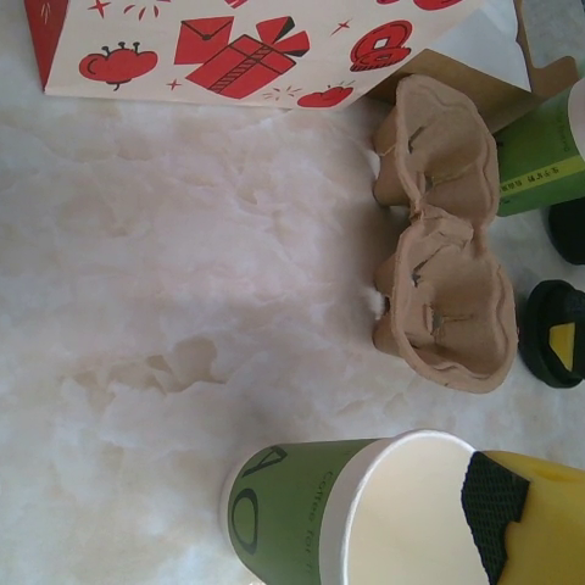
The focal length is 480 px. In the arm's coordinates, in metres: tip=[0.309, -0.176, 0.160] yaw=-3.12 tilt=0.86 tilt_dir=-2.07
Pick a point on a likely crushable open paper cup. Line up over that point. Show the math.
Likely crushable open paper cup: pixel (315, 519)
Spot straight below the gripper: (67, 444)
Error right in the image ≈ 0.065 m
Error up in the image ≈ -0.022 m
Image right, in the arm's axes = (cos(yaw), sin(yaw)) = (cos(-3.12), sin(-3.12)) = (-1.000, -0.022)
Image up, in the arm's axes = (-sin(yaw), cos(yaw)) = (0.022, -1.000)
Move = error right * image right + error up * image up = 0.065 * (-1.000, -0.022) + (-0.022) * (0.022, -1.000) = (-0.065, 0.021) m
Goal = tip + move = (0.309, -0.176) + (-0.065, 0.021) = (0.244, -0.155) m
Distance to move = sqrt((-0.065)^2 + 0.021^2) = 0.068 m
Lined up before moving (within 0.02 m)? 0.068 >= 0.02, so no
